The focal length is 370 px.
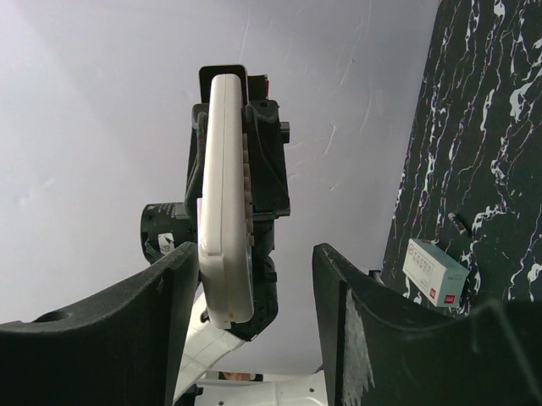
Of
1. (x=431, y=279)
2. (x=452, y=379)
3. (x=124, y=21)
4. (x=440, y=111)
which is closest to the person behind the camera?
(x=452, y=379)

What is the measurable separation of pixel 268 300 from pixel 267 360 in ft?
1.79

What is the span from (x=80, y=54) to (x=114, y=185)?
0.774 ft

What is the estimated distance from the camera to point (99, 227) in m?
0.72

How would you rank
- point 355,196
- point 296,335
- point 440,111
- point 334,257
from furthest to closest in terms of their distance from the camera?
1. point 296,335
2. point 355,196
3. point 440,111
4. point 334,257

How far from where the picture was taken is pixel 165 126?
0.68m

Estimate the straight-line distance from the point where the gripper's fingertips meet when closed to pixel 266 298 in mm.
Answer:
217

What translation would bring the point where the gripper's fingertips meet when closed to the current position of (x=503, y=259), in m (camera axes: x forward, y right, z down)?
(0.263, 0.271, 0.045)

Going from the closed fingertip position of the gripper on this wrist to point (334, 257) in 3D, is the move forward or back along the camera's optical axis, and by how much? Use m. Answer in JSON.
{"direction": "back", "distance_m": 0.029}

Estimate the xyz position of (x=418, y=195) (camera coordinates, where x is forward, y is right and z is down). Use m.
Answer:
(0.622, 0.251, -0.012)

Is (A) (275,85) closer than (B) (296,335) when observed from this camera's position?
Yes

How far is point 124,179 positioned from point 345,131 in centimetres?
42.9

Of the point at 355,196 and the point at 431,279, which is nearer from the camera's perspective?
the point at 431,279

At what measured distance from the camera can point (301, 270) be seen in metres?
0.77

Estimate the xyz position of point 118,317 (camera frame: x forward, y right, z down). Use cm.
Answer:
(7.5, -3.1, 2.4)

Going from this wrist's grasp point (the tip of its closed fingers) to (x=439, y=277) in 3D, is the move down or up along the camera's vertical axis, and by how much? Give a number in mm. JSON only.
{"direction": "down", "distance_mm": 79}

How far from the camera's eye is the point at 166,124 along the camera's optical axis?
26.55 inches

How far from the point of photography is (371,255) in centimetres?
77.0

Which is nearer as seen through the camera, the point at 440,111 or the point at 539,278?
the point at 539,278

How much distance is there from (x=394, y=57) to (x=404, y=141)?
0.505 feet

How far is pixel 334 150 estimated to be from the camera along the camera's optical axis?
0.70m

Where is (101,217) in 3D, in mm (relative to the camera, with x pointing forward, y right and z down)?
(717, -332, 29)

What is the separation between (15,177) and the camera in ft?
2.25

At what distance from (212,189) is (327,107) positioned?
1.901 ft

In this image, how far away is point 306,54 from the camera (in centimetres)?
65.2

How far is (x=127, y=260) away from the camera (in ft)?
2.44

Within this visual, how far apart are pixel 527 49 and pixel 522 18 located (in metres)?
0.04
